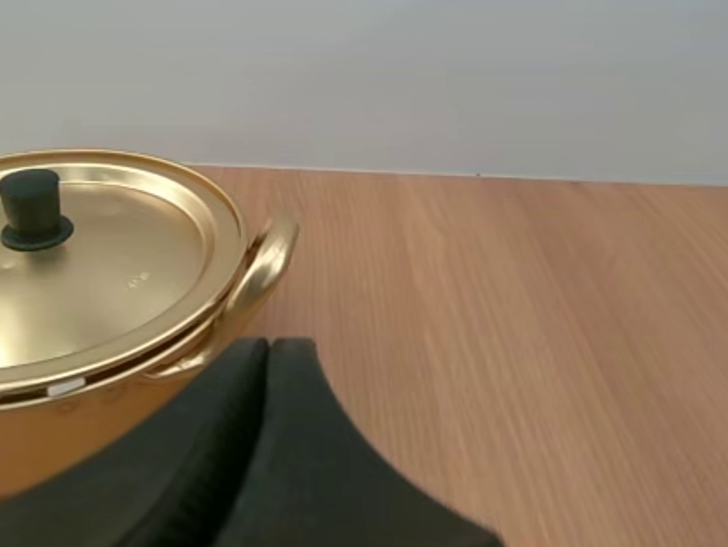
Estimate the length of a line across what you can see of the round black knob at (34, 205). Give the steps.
Physical span ≈ 3.1 cm
Edges: (32, 169), (38, 248)
Apparent span = √((38 - 32)² + (248 - 169)²) = 79 px
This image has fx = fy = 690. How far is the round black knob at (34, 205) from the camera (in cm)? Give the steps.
Depth = focal length × physical span / apparent span = 690 × 3.1 / 79 = 27.1 cm
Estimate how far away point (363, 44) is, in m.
0.462
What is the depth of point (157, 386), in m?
0.229
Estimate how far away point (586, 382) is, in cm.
32.8
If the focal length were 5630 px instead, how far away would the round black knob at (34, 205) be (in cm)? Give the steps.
Depth = focal length × physical span / apparent span = 5630 × 3.1 / 79 = 220.9 cm
